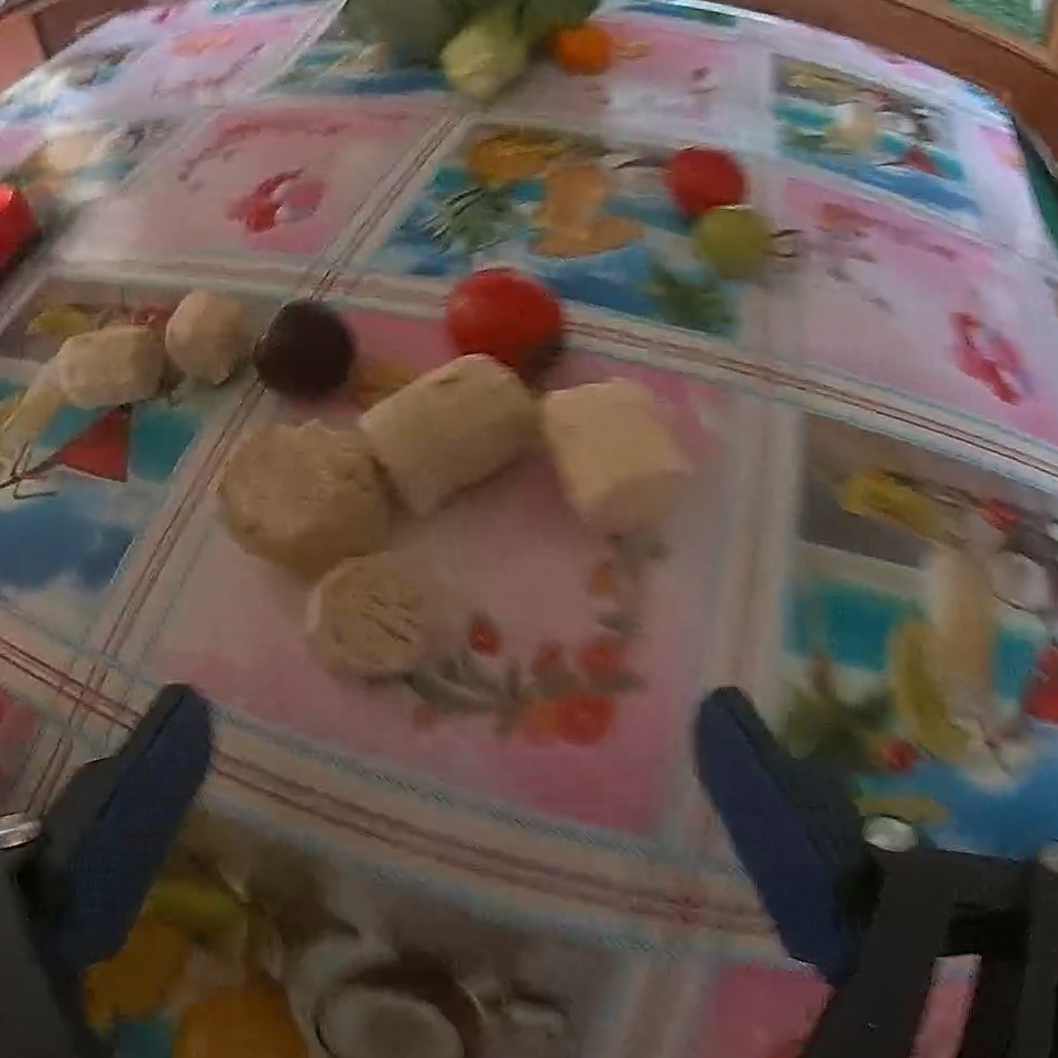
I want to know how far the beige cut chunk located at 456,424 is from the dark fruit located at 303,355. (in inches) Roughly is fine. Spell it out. two inches
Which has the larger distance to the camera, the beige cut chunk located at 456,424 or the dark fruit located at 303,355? the dark fruit
